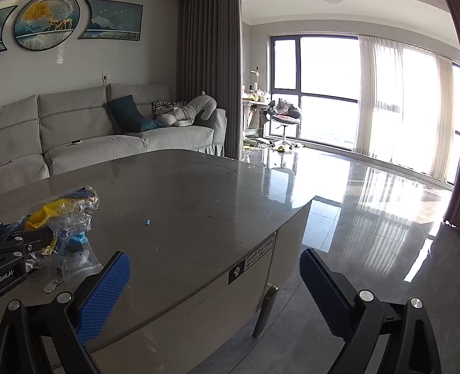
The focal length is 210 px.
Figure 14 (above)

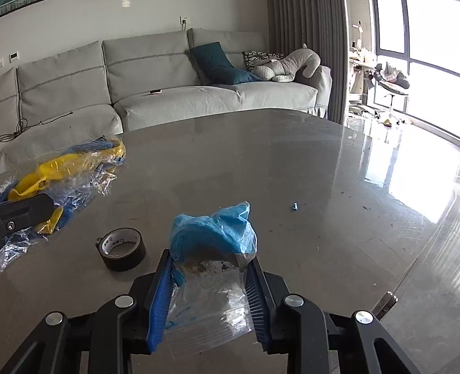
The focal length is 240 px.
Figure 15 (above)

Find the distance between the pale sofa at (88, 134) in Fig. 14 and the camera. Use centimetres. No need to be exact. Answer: 147 cm
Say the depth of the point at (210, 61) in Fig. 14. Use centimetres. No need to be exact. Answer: 209 cm
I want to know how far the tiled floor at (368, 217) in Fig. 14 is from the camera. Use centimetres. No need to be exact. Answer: 123 cm
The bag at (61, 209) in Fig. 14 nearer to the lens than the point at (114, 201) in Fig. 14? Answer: yes
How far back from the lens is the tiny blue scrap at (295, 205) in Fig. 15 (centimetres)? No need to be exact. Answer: 31 cm
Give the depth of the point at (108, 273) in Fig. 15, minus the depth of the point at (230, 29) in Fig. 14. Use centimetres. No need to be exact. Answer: -162 cm
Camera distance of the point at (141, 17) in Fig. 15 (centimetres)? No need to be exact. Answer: 157 cm
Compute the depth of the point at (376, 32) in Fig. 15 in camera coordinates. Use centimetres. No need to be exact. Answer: 258 cm
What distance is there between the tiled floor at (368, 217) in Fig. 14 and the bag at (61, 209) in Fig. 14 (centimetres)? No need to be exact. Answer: 158 cm
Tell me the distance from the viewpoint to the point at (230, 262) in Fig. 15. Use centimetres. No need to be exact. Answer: 11 cm
